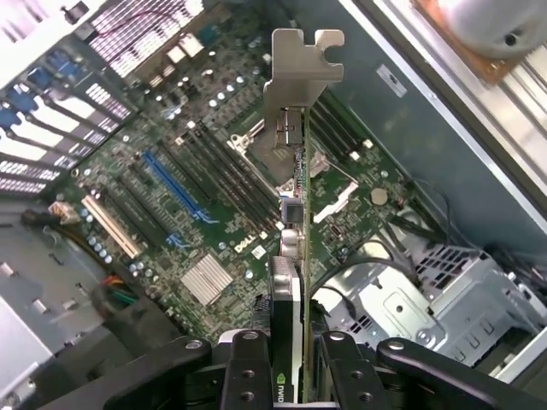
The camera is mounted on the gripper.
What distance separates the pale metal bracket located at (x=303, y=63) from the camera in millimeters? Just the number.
119

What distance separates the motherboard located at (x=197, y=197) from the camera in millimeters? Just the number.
383

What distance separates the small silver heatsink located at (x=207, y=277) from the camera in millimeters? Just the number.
376

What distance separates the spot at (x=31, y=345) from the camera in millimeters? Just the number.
233

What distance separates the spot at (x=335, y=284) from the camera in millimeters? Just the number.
395

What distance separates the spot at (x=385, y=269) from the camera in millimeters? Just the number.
310

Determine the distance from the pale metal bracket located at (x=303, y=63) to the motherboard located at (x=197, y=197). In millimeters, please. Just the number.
284

